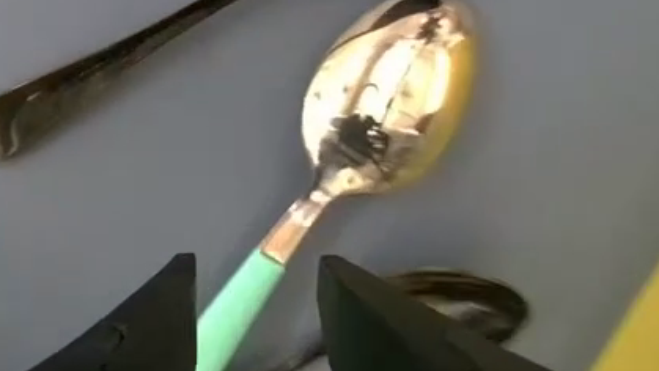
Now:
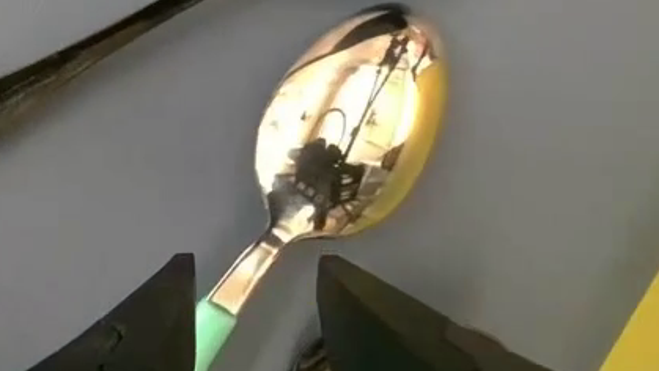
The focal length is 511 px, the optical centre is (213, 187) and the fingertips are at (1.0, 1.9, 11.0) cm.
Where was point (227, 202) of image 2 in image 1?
[277, 164]
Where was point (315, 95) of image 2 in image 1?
[354, 69]
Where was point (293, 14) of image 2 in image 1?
[335, 0]
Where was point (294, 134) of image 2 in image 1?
[336, 104]
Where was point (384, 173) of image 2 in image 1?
[416, 138]
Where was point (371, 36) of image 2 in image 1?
[407, 15]
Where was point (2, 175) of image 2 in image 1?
[81, 145]
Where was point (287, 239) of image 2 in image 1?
[331, 195]
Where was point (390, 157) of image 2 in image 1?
[423, 123]
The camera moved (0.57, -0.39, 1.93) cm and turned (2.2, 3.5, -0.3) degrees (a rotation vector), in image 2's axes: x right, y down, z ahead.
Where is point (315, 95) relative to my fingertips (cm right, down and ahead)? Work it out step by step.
In image 1: (354, 69)
Lens distortion: small
Without the rotation = (354, 69) rotated by (-2.2, -3.5, 0.3) degrees = (320, 92)
Shift in x = 320 − 315 = 5 px, too small to triangulate
Depth ≈ 11.6 cm
Right of the camera = (x − centre x) × depth / focal length = (315 − 213) × 11.6 / 511 = 2.3 cm
Down from the camera = (y − centre y) × depth / focal length = (95 − 187) × 11.6 / 511 = -2.1 cm
Offset = (right, down, depth) − fingertips = (2.3, -2.1, 11.6) − (1.0, 1.9, 11.0) = (1.3, -4.0, 0.6) cm
Is that point where the fingertips would close? no
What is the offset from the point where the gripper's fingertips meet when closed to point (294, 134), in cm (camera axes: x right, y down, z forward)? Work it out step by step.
In image 1: (336, 104)
Lens distortion: small
Without the rotation = (336, 104) rotated by (-2.2, -3.5, 0.3) degrees = (303, 125)
Shift in x = 303 − 294 = 9 px, too small to triangulate
Depth ≈ 11.8 cm
Right of the camera = (x − centre x) × depth / focal length = (294 − 213) × 11.8 / 511 = 1.9 cm
Down from the camera = (y − centre y) × depth / focal length = (134 − 187) × 11.8 / 511 = -1.2 cm
Offset = (right, down, depth) − fingertips = (1.9, -1.2, 11.8) − (1.0, 1.9, 11.0) = (0.9, -3.1, 0.8) cm
Is that point where the fingertips would close? no
